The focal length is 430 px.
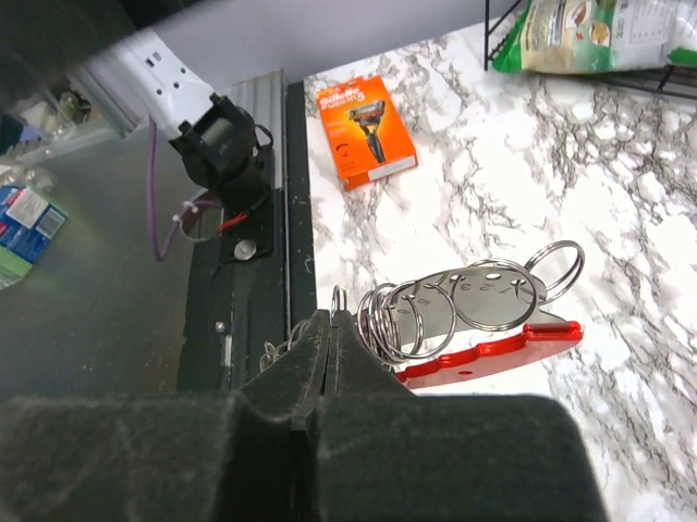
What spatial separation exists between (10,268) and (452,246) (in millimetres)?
613

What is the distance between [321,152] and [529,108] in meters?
0.278

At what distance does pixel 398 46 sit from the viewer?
70.6 cm

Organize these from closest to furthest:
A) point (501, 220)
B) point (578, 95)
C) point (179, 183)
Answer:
point (501, 220), point (578, 95), point (179, 183)

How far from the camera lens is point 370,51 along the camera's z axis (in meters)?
0.715

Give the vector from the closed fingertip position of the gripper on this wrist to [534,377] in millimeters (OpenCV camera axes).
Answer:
(165, 80, 221)

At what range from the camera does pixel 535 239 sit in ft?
1.444

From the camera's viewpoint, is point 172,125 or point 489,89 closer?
point 172,125

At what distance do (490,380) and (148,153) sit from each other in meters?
0.601

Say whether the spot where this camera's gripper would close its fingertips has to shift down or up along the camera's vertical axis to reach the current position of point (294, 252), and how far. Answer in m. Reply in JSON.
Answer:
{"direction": "up", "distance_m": 0.032}

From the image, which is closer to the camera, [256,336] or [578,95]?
[256,336]

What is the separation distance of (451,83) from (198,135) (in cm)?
36.2

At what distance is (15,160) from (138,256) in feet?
1.531

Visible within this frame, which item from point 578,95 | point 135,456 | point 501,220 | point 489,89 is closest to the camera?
point 135,456

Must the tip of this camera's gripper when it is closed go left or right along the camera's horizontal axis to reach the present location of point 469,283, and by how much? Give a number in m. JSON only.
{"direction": "right", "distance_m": 0.039}

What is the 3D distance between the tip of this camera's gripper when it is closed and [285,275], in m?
0.361

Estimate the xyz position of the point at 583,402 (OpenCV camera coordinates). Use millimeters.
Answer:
(191, 115, 349)

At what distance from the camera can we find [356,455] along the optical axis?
31 mm

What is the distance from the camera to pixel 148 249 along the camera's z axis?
584 millimetres

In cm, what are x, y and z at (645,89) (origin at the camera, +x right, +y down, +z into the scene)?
(34.3, -20.3, 49.4)

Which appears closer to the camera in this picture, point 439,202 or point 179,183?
point 439,202

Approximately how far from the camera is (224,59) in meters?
0.713

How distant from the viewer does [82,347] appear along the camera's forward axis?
0.522 m

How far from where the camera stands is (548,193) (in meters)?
0.466

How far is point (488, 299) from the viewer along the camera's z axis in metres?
0.121

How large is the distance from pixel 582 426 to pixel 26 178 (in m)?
0.816

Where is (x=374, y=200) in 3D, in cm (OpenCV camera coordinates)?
(2.8, -7.7, 52.7)
